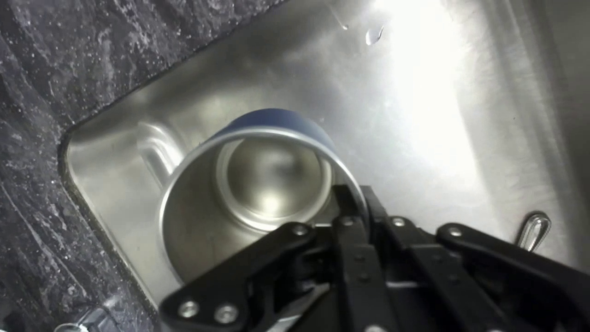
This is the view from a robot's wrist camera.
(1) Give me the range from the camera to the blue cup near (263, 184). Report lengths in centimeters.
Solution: 22.2 centimeters
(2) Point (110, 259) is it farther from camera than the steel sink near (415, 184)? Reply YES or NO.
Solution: NO
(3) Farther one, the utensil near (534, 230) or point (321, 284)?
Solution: The utensil near (534, 230)
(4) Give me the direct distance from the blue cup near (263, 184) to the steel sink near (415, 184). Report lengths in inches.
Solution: 8.2 inches
